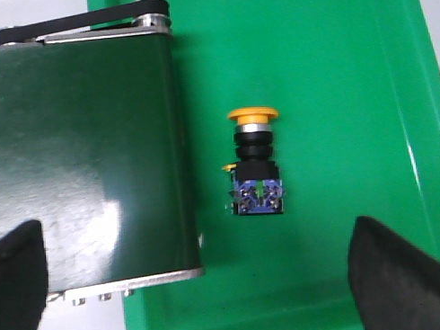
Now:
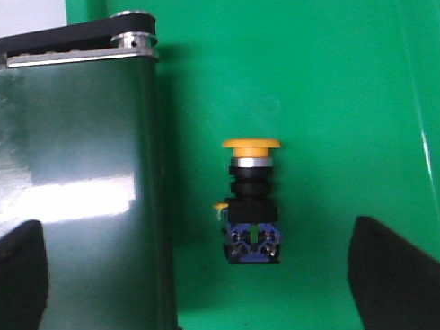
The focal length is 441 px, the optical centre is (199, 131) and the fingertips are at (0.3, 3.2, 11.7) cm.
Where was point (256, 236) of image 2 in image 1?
[261, 190]
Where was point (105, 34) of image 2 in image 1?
[126, 17]
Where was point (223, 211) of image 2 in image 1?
[231, 172]
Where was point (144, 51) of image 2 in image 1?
[161, 29]
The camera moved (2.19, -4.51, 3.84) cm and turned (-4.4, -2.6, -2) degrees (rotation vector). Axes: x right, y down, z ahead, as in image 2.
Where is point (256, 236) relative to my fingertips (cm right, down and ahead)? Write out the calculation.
Same point in image 1: (261, 190)
Lens distortion: small
Without the rotation = (261, 190) rotated by (4.4, 2.6, 2) degrees = (280, 159)
Disparity in y = 159 - 236 = -77 px
Pixels from centre = 159 - 131 = 28 px
Depth = (focal length · move down - pixels from centre · move ahead) / disparity = (441 · (-4.51) - 28 · 3.84) / (-77) = (-1988.91 - 107.52) / (-77) = -2096.43 / (-77) = 27.2 cm
Right of the camera = (x - centre x) · depth / focal length = (256 - 199) · 27.2 / 441 = 3.5 cm
Down from the camera = (y - centre y) · depth / focal length = (236 - 131) · 27.2 / 441 = 6.5 cm
From the fingertips = (right, down, depth) - fingertips = (3.5, 6.5, 27.2) - (0.3, 3.2, 11.7) = (3.2, 3.3, 15.5) cm
Would the fingertips close on that exact spot? no
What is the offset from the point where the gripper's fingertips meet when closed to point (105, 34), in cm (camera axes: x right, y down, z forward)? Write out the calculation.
Same point in image 1: (126, 17)
Lens distortion: small
Without the rotation = (126, 17) rotated by (4.4, 2.6, 2) degrees = (150, -21)
Disparity in y = -21 - 34 = -55 px
Pixels from centre = -21 - 131 = -152 px
Depth = (focal length · move down - pixels from centre · move ahead) / disparity = (441 · (-4.51) - (-152) · 3.84) / (-55) = (-1988.91 - (-583.68)) / (-55) = -1405.23 / (-55) = 25.5 cm
Right of the camera = (x - centre x) · depth / focal length = (105 - 199) · 25.5 / 441 = -5.4 cm
Down from the camera = (y - centre y) · depth / focal length = (34 - 131) · 25.5 / 441 = -5.6 cm
From the fingertips = (right, down, depth) - fingertips = (-5.4, -5.6, 25.5) - (0.3, 3.2, 11.7) = (-5.7, -8.8, 13.8) cm
Would the fingertips close on that exact spot? no
